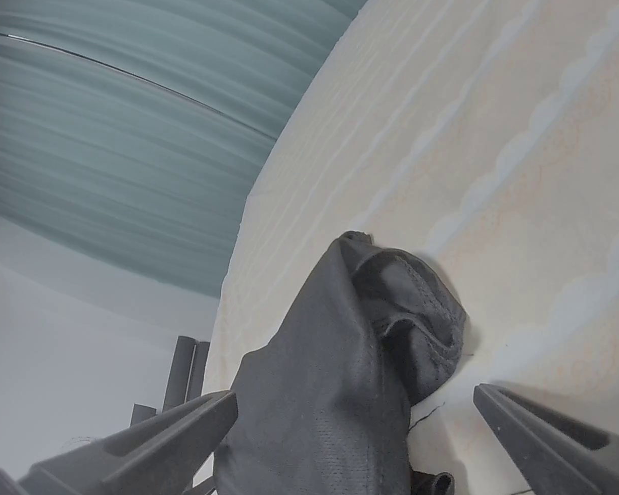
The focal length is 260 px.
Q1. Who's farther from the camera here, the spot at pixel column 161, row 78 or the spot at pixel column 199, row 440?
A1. The farther one is the spot at pixel column 161, row 78.

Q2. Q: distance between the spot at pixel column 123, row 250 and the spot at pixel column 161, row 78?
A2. My estimate is 1423 mm.

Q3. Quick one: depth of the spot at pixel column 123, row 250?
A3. That's 2013 mm.

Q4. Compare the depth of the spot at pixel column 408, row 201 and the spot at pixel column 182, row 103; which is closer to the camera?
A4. Looks like the spot at pixel column 408, row 201.

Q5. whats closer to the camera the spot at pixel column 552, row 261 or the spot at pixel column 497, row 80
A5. The spot at pixel column 552, row 261 is nearer the lens.

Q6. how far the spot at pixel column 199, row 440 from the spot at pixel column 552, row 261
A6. roughly 138 mm

